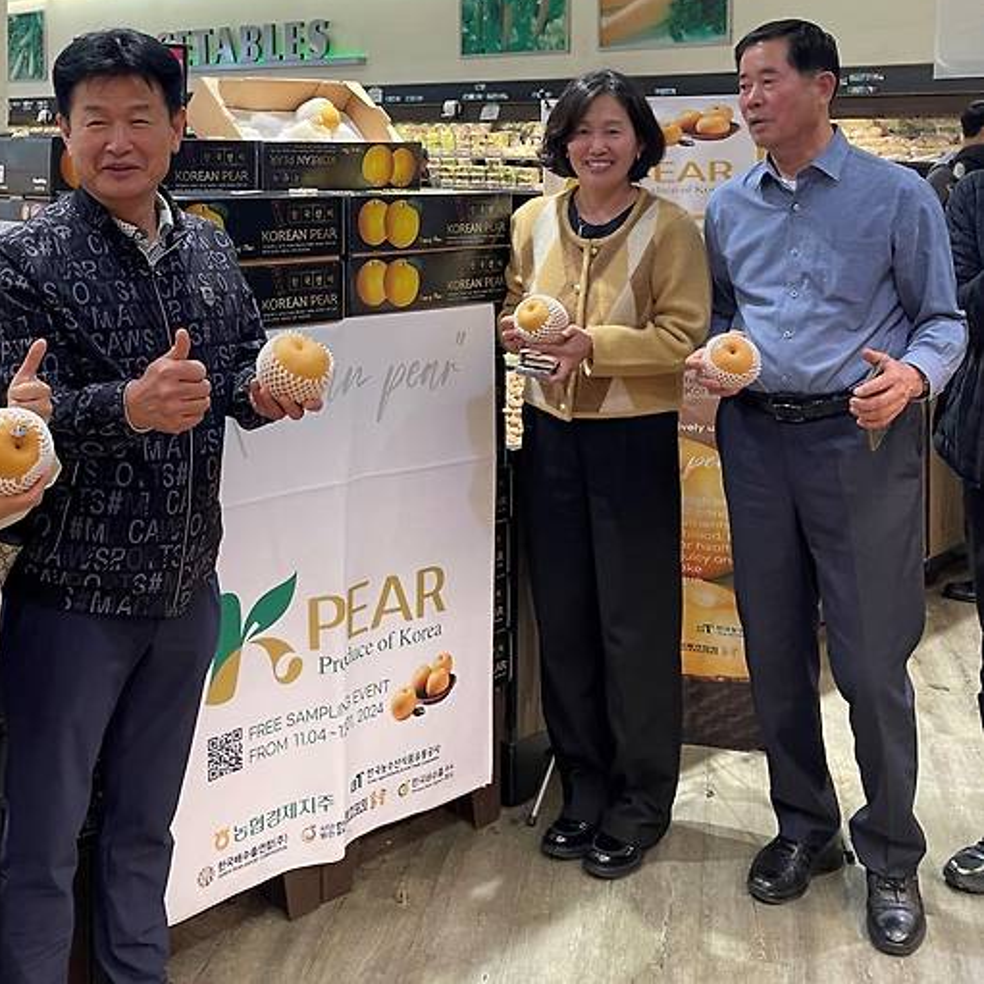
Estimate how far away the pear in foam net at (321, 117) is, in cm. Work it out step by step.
Opposite edges: (298, 107), (340, 124)
True size ≈ 10.7 cm
Apparent size = √((340 − 298)² + (124 − 107)²) = 45 px
Focal length ≈ 1390 px
Depth = focal length × true size / apparent size = 1390 × 10.7 / 45 = 330.5 cm
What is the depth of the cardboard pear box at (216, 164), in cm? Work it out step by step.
Opposite edges: (169, 165), (257, 164)
True size ≈ 18.0 cm
Apparent size = √((257 − 169)² + (165 − 164)²) = 88 px
Depth = focal length × true size / apparent size = 1390 × 18.0 / 88 = 284.3 cm
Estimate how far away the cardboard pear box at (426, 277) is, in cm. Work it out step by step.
Opposite edges: (345, 287), (506, 274)
True size ≈ 34.8 cm
Apparent size = √((506 − 345)² + (287 − 274)²) = 162 px
Depth = focal length × true size / apparent size = 1390 × 34.8 / 162 = 298.6 cm
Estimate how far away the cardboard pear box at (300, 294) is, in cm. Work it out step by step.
Opposite edges: (245, 279), (344, 273)
True size ≈ 19.5 cm
Apparent size = √((344 − 245)² + (279 − 273)²) = 99 px
Depth = focal length × true size / apparent size = 1390 × 19.5 / 99 = 273.8 cm
